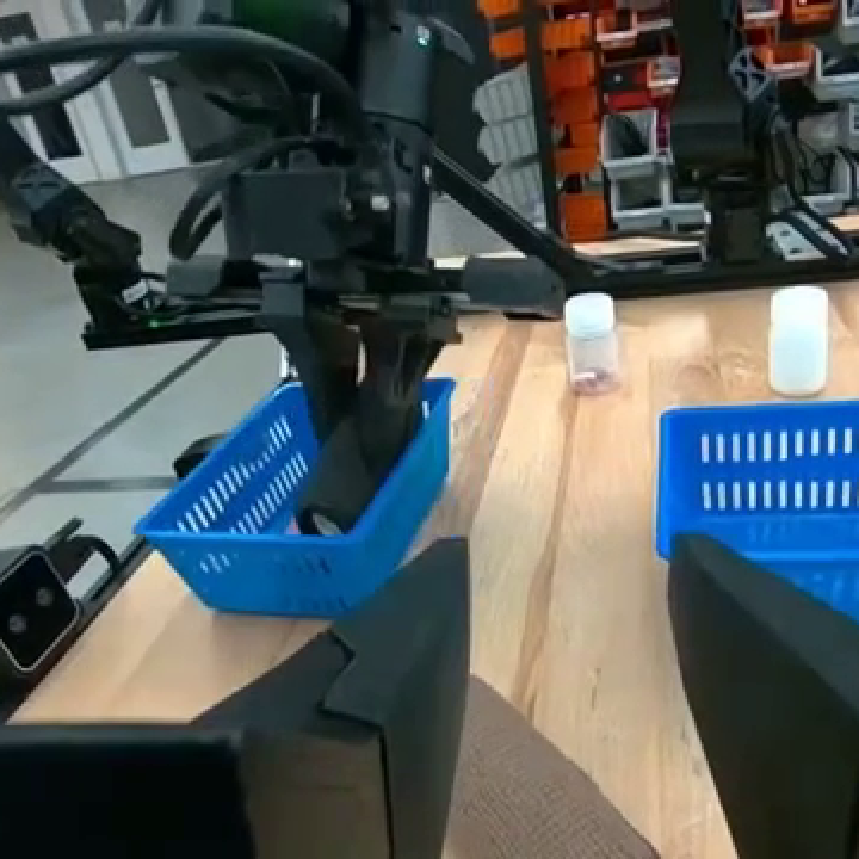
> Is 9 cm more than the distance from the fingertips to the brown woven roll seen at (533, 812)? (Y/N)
N.
